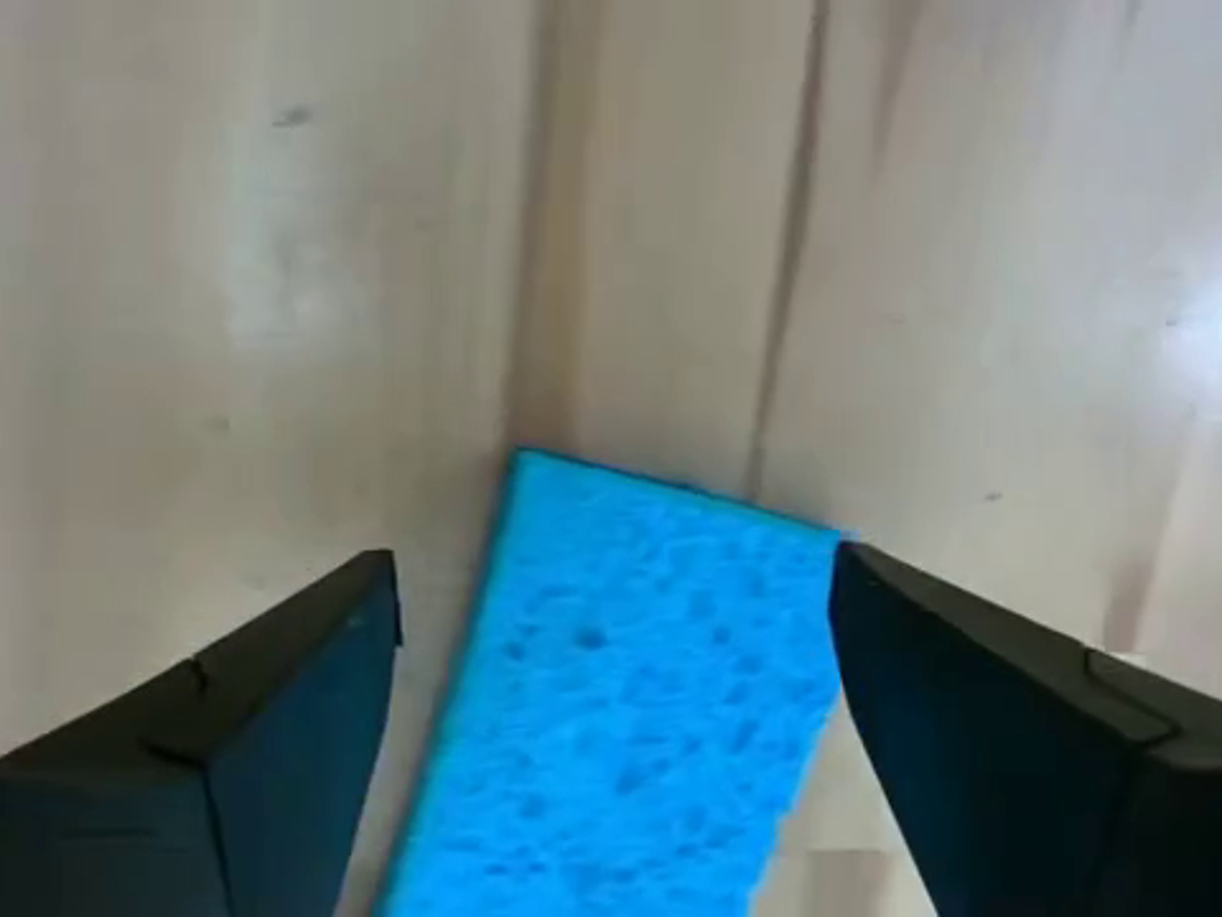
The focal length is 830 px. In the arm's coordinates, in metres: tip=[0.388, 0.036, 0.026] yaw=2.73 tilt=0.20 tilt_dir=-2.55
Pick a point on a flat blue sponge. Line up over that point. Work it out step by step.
Flat blue sponge: pixel (619, 691)
Where the gripper would land: (597, 535)
Gap right in the picture: about 0.003 m
Gap up in the picture: about -0.028 m
Picture right, in the arm's axes = (cos(yaw), sin(yaw)) = (cos(2.73), sin(2.73)) = (-0.916, 0.400)
Picture up, in the arm's axes = (-sin(yaw), cos(yaw)) = (-0.400, -0.916)
Move = gap right * picture right + gap up * picture up = 0.003 * (-0.916, 0.400) + (-0.028) * (-0.400, -0.916) = (0.008, 0.027) m
Goal = tip + move = (0.388, 0.036) + (0.008, 0.027) = (0.396, 0.063) m
Distance to move = sqrt(0.008^2 + 0.027^2) = 0.028 m
Lined up to begin with (within 0.02 m)? 0.028 >= 0.02, so no
